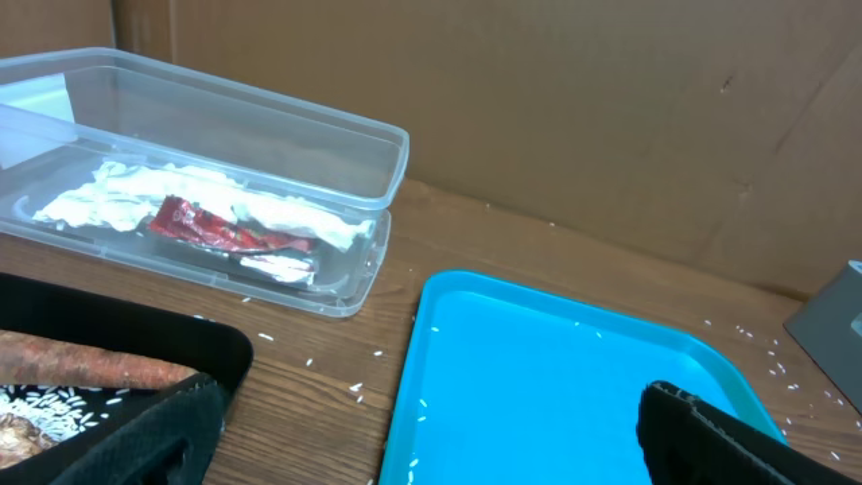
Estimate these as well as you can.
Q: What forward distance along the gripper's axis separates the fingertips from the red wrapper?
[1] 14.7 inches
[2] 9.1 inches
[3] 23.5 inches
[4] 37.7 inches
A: 2
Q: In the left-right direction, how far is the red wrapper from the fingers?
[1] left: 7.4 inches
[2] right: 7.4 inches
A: 1
